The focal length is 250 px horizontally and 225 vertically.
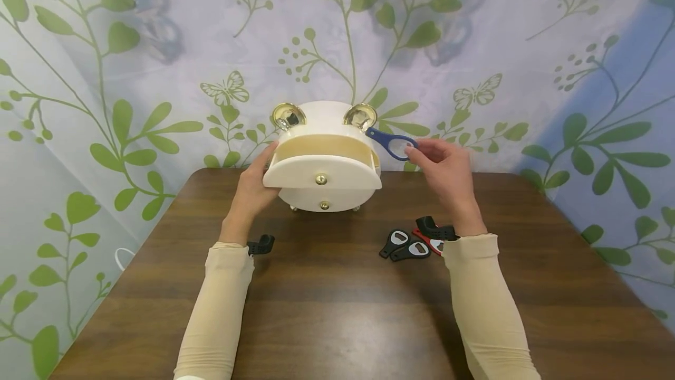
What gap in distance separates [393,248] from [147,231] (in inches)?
22.68

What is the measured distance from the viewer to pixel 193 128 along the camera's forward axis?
0.677 metres

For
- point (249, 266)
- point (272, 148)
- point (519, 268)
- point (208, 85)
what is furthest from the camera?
point (208, 85)

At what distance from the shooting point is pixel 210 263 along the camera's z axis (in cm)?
38.6

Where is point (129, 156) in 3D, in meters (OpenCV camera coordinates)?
(-0.464, -0.086, 0.564)

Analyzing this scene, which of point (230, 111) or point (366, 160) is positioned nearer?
point (366, 160)

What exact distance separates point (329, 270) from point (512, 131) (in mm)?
622

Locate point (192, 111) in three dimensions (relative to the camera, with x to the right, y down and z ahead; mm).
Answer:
(-368, -231, 646)

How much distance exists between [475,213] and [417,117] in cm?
35.5

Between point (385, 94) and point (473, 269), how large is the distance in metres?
0.453

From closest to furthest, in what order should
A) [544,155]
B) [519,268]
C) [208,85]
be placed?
1. [519,268]
2. [208,85]
3. [544,155]

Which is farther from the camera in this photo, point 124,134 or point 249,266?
point 124,134

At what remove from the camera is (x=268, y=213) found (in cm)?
61.6

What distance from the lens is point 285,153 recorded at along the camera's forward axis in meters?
0.470

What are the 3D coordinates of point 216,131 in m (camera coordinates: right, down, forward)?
(-0.331, -0.187, 0.703)

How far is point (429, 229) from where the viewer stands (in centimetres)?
39.1

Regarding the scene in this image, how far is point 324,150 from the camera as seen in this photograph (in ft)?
1.522

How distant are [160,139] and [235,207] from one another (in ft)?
1.233

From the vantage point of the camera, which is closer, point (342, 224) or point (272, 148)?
point (272, 148)

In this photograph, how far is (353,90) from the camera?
0.584 meters

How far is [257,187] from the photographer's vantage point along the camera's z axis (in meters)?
0.438

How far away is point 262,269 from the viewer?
19.65 inches

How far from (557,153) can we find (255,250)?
826mm
